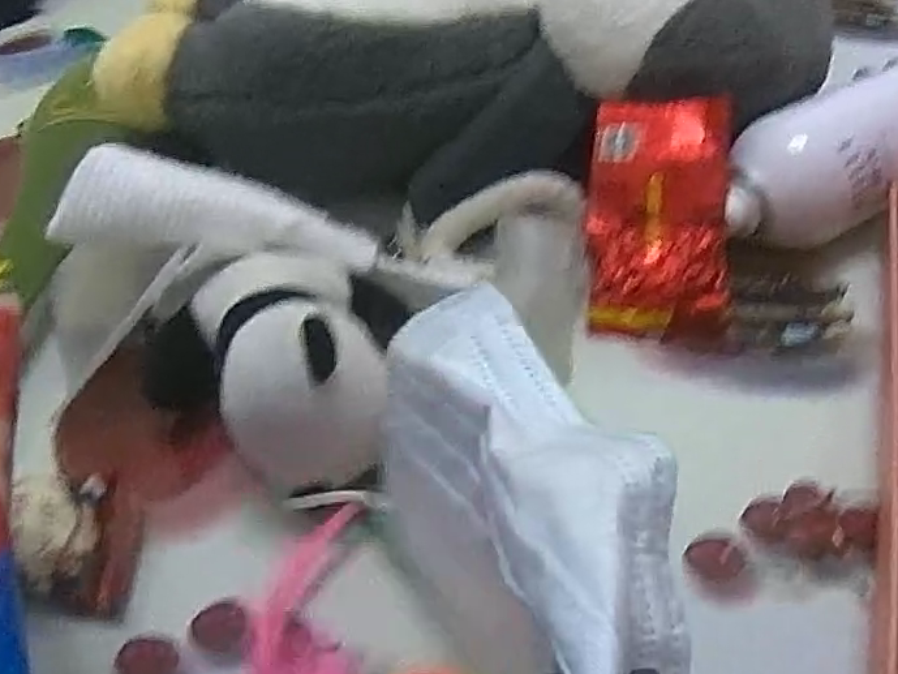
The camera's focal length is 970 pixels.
Question: The shiny red packet at column 657, row 172 is the target. Which way does the white bottle at column 817, row 167 have to move in the image to reach it, right or left?
Answer: Left.

Question: Please say whether the plush penguin at column 361, row 55 appears left or right of the shiny red packet at column 657, row 172 in the photo.
Answer: Left.

Question: In the image, should the plush penguin at column 361, row 55 move up or down to reach the white bottle at column 817, row 167?
Answer: Down.

Question: To land on the shiny red packet at column 657, row 172, should the plush penguin at column 361, row 55 move up or down on screen?
Answer: Down.

Question: In this gripper camera view, is the shiny red packet at column 657, row 172 narrow enough to fit between fingers that open to 90 millimeters? (yes/no)
Answer: Yes.

